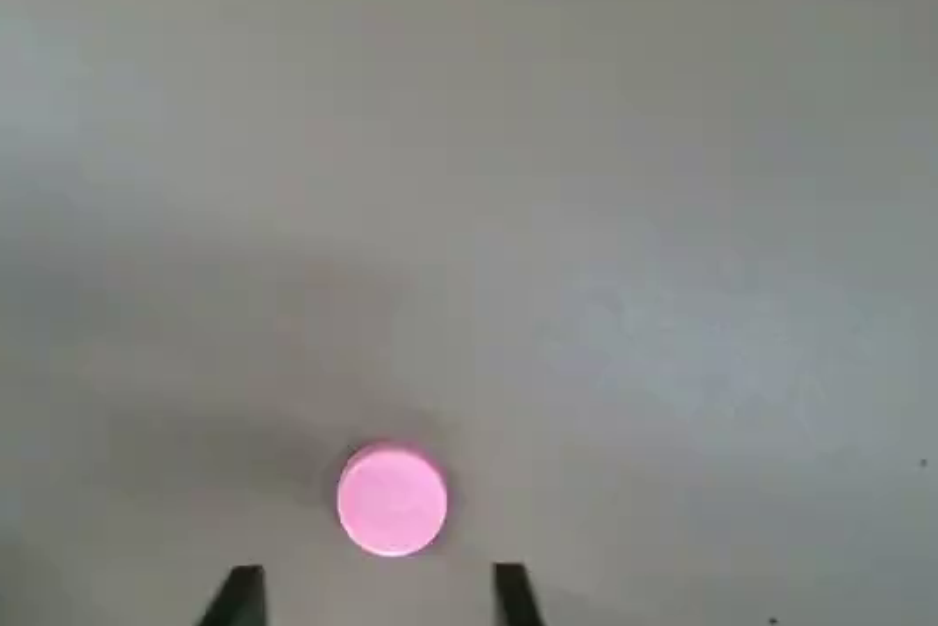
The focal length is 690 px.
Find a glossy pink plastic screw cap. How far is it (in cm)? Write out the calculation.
Pixel: (392, 488)
Edges: (392, 444), (392, 555)
Size in pixels = 555 − 444 = 111 px
Physical size ≈ 3.9 cm
Depth = focal length × physical size / size in pixels = 690 × 3.9 / 111 = 24.2 cm
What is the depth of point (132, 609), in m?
0.256
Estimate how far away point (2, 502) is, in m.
0.253
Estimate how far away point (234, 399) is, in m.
0.251
